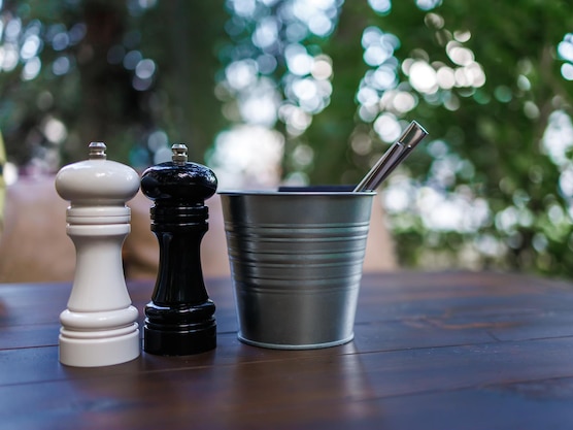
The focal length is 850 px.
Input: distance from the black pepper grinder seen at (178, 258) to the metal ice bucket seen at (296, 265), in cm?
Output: About 9 cm, straight-line.
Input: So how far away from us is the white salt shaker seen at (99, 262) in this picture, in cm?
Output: Looks like 65 cm.
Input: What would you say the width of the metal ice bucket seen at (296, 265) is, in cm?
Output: About 13 cm, judging by the image.
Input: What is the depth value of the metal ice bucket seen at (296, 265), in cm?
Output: The metal ice bucket seen at (296, 265) sits about 67 cm away.
